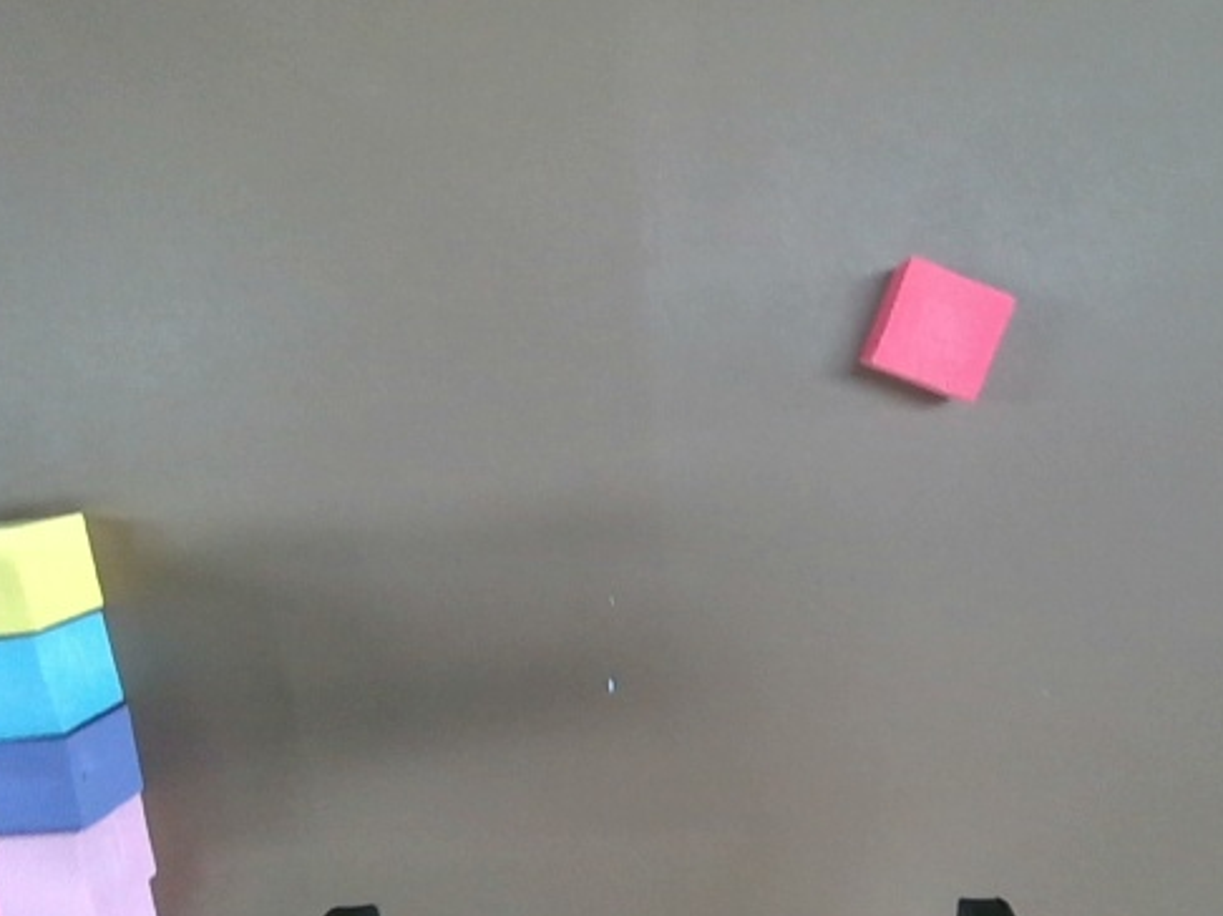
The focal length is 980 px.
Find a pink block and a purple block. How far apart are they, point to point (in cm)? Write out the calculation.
Pink block: at (939, 328), depth ≈ 51.9 cm
Purple block: at (44, 786), depth ≈ 57.4 cm
Gap in the image plane ≈ 58.1 cm
Depth gap = 57.4 - 51.9 = 5.5 cm
Distance = √(gap in the image plane² + depth gap²) = √(58.1² + 5.5²) = 58.4 cm
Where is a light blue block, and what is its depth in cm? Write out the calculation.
Location: (39, 685)
Opposite edges: (23, 636), (45, 736)
Apparent size = √((45 - 23)² + (736 - 636)²) = 102 px
True size ≈ 6.1 cm
Depth = focal length · true size / apparent size = 980 · 6.1 / 102 = 58.6 cm
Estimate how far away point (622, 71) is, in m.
0.548
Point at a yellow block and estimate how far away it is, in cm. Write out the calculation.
Location: (6, 580)
Opposite edges: (2, 524), (18, 634)
Apparent size = √((18 - 2)² + (634 - 524)²) = 111 px
True size ≈ 6.4 cm
Depth = focal length · true size / apparent size = 980 · 6.4 / 111 = 56.5 cm
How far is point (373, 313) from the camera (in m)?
0.577
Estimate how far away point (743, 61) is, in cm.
54.6
